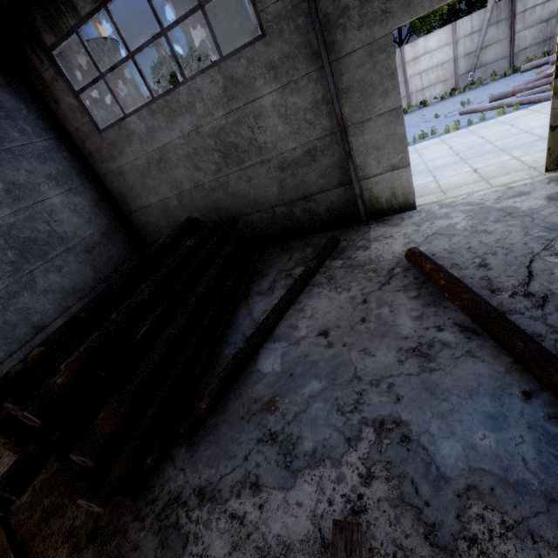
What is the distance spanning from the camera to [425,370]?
3730 mm

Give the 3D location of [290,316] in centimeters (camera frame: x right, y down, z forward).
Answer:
(24, 78, 573)

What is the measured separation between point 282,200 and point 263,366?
198 inches

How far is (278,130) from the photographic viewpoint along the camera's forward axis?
7.06 m

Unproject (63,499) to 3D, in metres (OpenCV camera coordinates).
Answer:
(-3.27, 3.34, 4.23)

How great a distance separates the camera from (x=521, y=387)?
314cm

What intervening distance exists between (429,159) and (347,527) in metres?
11.5

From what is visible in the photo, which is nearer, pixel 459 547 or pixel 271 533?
pixel 459 547

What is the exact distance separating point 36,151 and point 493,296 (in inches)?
444

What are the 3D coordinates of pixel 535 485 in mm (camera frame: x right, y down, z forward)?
(2288, 1838, 2486)

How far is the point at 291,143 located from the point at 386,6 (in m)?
3.06

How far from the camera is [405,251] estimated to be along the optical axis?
559 centimetres

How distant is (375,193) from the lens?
7422mm

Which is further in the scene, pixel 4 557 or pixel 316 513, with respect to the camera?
pixel 4 557

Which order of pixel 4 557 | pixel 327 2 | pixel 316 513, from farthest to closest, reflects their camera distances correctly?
pixel 327 2 → pixel 4 557 → pixel 316 513

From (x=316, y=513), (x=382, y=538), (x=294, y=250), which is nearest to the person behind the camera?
(x=382, y=538)

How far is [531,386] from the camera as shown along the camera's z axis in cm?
312

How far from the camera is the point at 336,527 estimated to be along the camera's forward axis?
2584 millimetres

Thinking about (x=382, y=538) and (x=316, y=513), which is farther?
(x=316, y=513)

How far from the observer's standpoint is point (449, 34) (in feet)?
56.4

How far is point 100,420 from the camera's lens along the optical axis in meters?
3.61

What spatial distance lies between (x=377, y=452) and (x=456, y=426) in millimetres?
906

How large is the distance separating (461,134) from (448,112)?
532 centimetres
